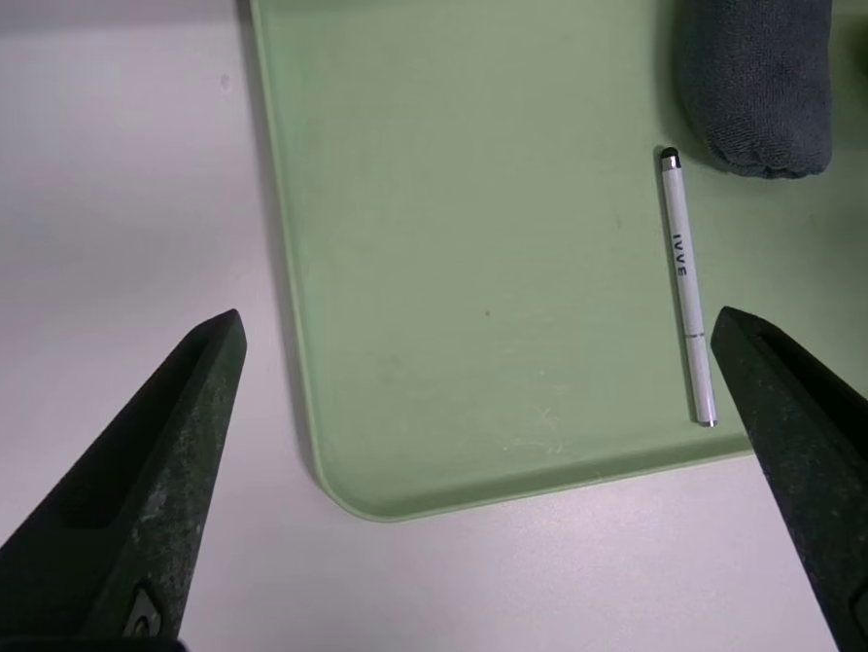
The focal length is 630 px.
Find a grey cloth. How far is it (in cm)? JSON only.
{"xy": [754, 42], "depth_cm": 26.6}
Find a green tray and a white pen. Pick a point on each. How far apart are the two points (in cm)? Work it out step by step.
Green tray: pixel (473, 115), depth ~ 29.0 cm
White pen: pixel (672, 168), depth ~ 30.2 cm
Difference across the image ~ 9.9 cm
Depth difference = 30.2 - 29.0 = 1.2 cm
Straight-line distance = sqrt(difference across the image**2 + depth difference**2) = sqrt(9.9**2 + 1.2**2) = 10.0 cm
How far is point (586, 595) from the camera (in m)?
0.32
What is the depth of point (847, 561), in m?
0.08
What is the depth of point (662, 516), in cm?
32.5
